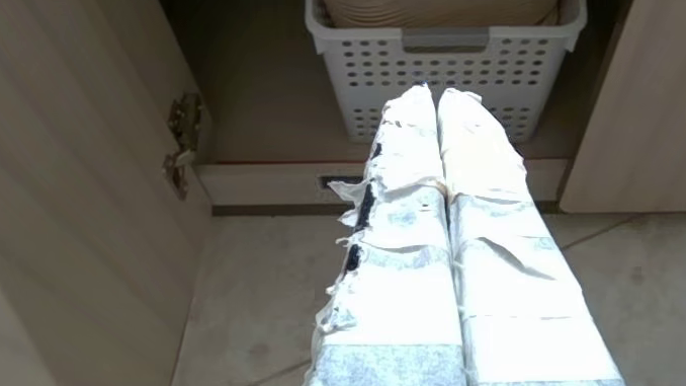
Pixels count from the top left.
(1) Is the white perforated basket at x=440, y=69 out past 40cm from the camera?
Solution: Yes.
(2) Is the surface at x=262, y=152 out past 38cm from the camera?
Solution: Yes.
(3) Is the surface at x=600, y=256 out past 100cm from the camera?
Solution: No.
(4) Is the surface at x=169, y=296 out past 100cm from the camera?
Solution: No.
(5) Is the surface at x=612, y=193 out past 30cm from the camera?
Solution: Yes.
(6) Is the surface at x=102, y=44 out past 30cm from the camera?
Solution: Yes.
